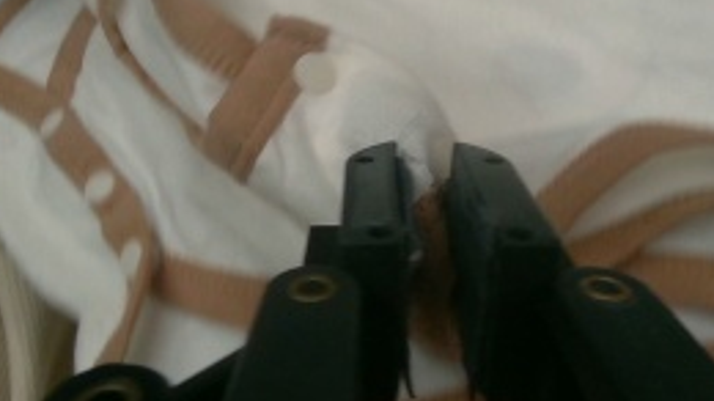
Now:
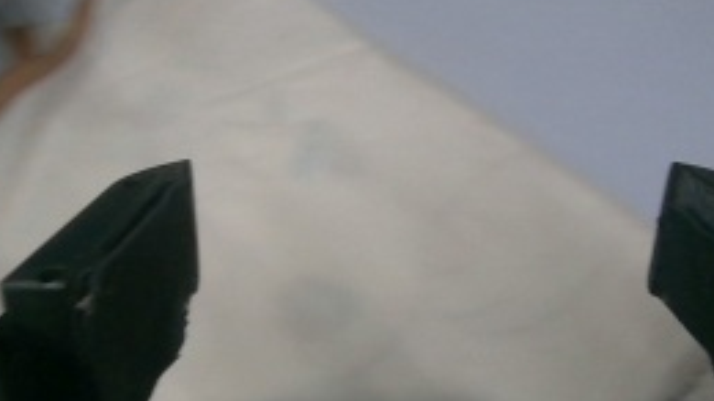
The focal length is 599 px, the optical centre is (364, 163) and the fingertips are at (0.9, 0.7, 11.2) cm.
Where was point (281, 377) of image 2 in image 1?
[514, 127]
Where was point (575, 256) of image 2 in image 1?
out of view
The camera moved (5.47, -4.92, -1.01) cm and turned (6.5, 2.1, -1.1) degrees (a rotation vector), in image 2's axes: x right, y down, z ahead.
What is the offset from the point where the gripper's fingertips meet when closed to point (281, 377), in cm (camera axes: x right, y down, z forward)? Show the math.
In image 1: (514, 127)
Lens distortion: small
With the camera's turn undone = (514, 127) rotated by (-6.5, -2.1, 1.1) degrees = (491, 198)
Disparity in x = 491 - 281 = 210 px
Pixels from centre = 491 - 364 = 127 px
Depth = (focal length × move right - pixels from centre × move ahead) / disparity = (599 × 5.47 - 127 × (-1.01)) / 210 = (3276.53 - (-128.27)) / 210 = 3404.8 / 210 = 16.2 cm
Right of the camera = (x - centre x) × depth / focal length = (281 - 364) × 16.2 / 599 = -2.2 cm
Down from the camera = (y - centre y) × depth / focal length = (377 - 163) × 16.2 / 599 = 5.8 cm
From the fingertips = (right, down, depth) - fingertips = (-2.2, 5.8, 16.2) - (0.9, 0.7, 11.2) = (-3.1, 5.1, 5.0) cm
If I closed now, would that point be between the fingertips? no
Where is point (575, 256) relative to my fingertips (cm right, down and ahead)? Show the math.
In image 1: out of view, so can't triangulate
Depth ≈ 17.4 cm
Right of the camera = (x - centre x) × depth / focal length = (575 - 364) × 17.4 / 599 = 6.1 cm
Down from the camera = (y - centre y) × depth / focal length = (256 - 163) × 17.4 / 599 = 2.7 cm
From the fingertips = (right, down, depth) - fingertips = (6.1, 2.7, 17.4) - (0.9, 0.7, 11.2) = (5.2, 2.0, 6.2) cm
If I closed now, would that point be between the fingertips? no
